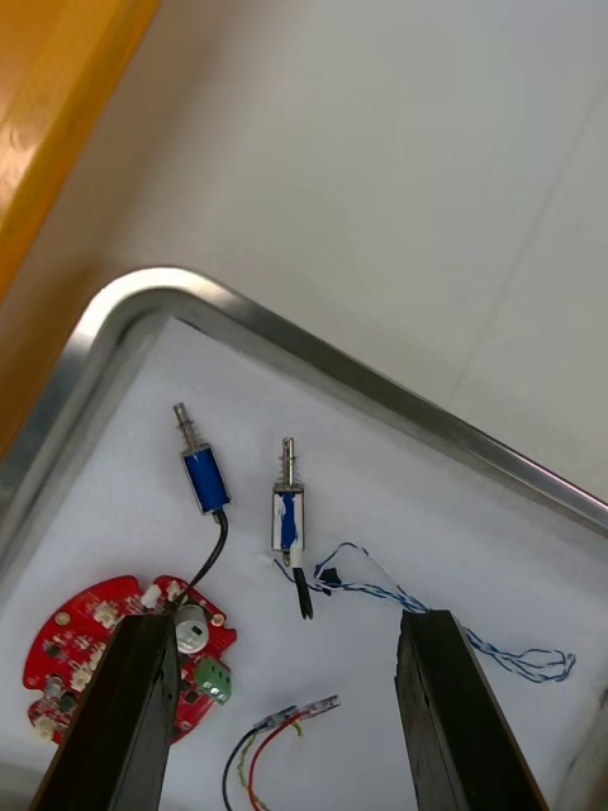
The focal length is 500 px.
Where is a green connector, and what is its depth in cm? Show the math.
Pixel: (214, 679)
Edge pixels: (197, 663), (230, 695)
Size in pixels = √((230 - 197)² + (695 - 663)²) = 46 px
Physical size ≈ 2.1 cm
Distance from the camera = focal length × physical size / size in pixels = 500 × 2.1 / 46 = 22.8 cm
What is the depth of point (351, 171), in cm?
25.2
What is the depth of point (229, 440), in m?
0.243
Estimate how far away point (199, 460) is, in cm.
22.8
